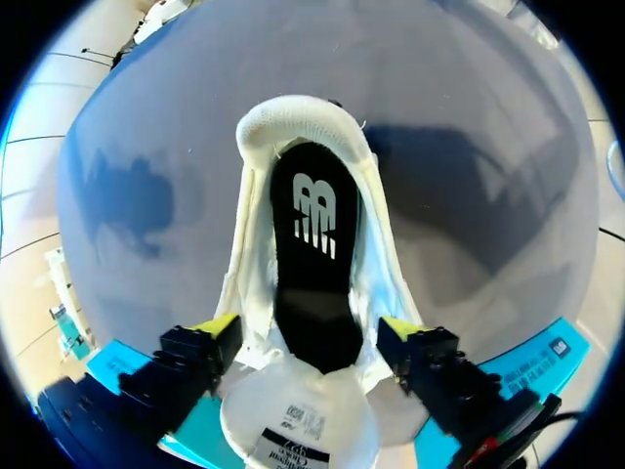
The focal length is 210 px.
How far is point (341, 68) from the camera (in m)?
0.144
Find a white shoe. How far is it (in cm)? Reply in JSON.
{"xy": [313, 277], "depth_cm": 15.3}
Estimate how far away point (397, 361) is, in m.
0.078
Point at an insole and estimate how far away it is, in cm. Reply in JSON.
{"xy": [315, 199], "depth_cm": 13.4}
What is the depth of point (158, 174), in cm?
19.0
